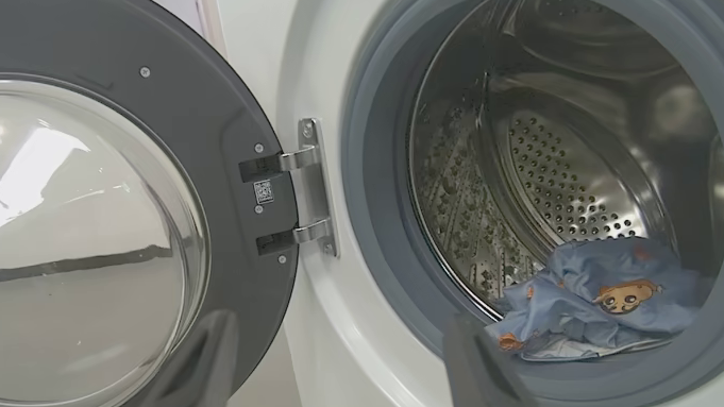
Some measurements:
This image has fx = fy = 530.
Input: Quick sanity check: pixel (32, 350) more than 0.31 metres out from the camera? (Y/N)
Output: Y
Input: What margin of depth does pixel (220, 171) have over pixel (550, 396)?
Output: The range offset of pixel (220, 171) beyond pixel (550, 396) is 0.075 metres.
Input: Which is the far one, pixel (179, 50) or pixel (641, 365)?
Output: In terms of distance to the camera, between pixel (179, 50) and pixel (641, 365) the larger belongs to pixel (179, 50).
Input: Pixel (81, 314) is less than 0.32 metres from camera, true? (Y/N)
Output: N
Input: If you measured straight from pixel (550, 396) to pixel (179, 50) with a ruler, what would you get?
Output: The real-world distance between pixel (550, 396) and pixel (179, 50) is approximately 0.401 metres.
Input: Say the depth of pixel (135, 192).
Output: The distance from the camera to pixel (135, 192) comes out to 0.408 metres.
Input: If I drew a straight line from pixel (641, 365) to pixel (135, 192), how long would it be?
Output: Pixel (641, 365) and pixel (135, 192) sit about 0.385 metres from each other.
